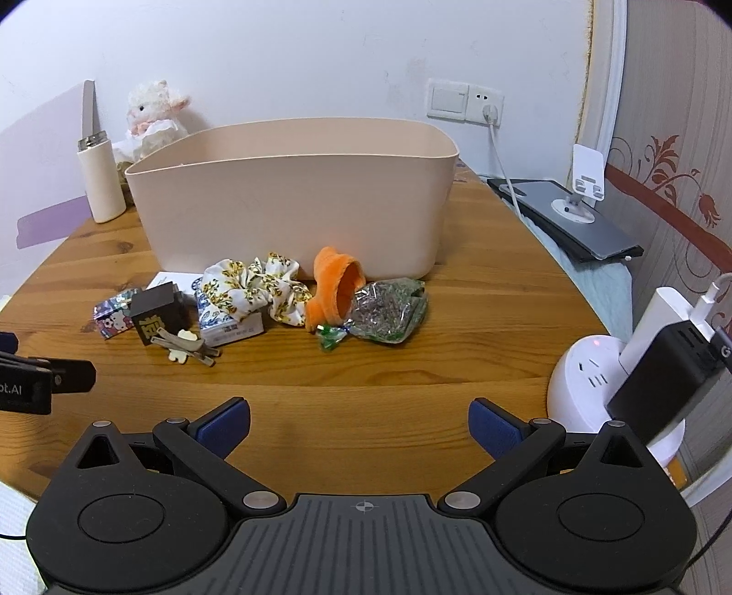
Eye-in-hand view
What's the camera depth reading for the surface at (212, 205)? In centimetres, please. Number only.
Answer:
23.5
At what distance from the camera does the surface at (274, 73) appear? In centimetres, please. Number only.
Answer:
54.9
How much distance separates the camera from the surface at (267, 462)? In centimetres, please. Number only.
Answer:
17.4
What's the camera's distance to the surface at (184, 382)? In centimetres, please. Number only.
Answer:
21.2
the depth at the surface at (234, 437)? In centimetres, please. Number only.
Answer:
11.2
